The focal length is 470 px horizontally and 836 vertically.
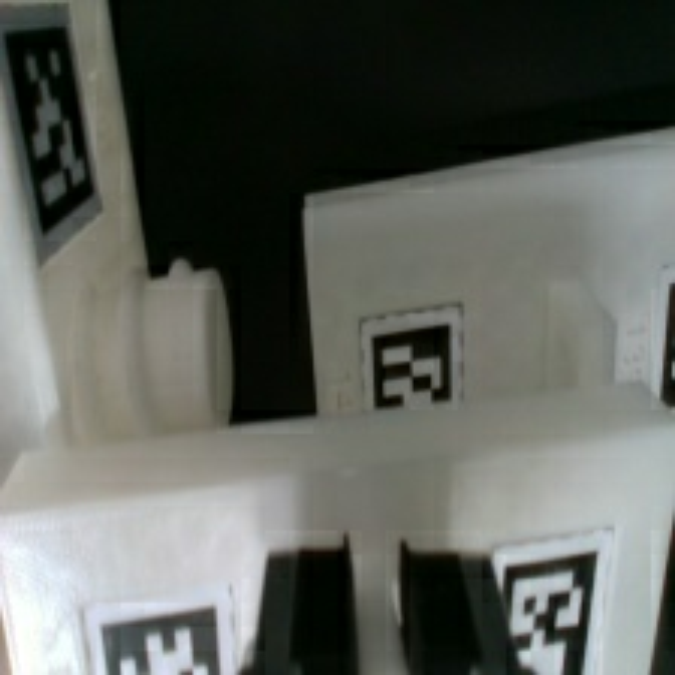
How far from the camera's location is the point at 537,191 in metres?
0.12

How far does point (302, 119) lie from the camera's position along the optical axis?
12.1cm

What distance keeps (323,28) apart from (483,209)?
4.6 cm

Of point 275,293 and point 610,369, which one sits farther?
point 275,293

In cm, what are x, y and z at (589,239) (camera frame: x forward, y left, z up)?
(11.6, -6.0, 1.3)

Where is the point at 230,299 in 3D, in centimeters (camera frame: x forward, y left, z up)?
(13.1, 3.1, 0.5)

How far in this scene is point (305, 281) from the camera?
0.424ft

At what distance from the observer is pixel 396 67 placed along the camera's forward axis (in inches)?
4.65

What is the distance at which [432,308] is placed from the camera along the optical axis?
0.12 m

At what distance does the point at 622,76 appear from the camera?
0.12 meters

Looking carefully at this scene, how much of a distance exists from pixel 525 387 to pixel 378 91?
57mm

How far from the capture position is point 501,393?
0.12 meters

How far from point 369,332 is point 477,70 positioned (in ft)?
0.15

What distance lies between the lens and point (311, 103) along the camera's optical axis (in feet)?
0.39

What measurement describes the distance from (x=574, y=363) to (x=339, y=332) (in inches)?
2.17
